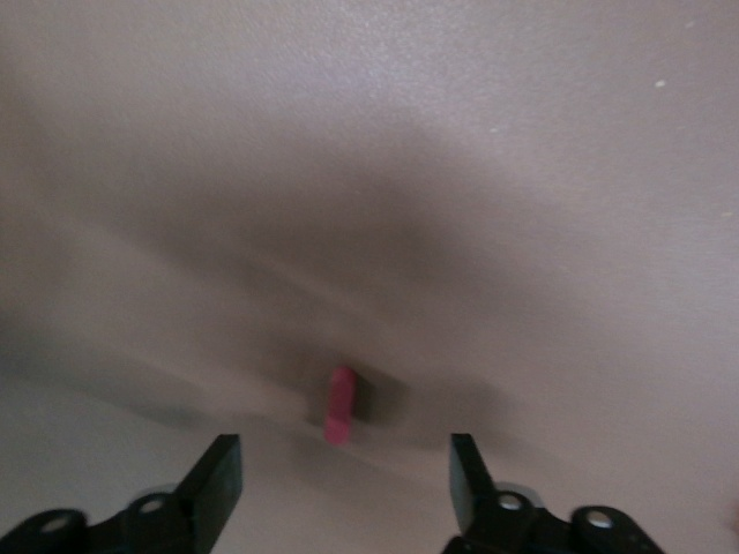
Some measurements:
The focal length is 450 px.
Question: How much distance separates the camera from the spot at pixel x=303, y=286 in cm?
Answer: 15.1 centimetres

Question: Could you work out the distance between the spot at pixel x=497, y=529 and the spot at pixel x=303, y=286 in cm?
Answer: 9.0 centimetres

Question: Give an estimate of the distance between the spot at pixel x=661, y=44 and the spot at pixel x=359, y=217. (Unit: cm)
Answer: 10.1 centimetres

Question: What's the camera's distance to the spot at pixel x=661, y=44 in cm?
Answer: 12.8 centimetres

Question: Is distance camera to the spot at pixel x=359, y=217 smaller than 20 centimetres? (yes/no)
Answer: yes

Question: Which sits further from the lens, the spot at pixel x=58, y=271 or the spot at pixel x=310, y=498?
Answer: the spot at pixel x=310, y=498

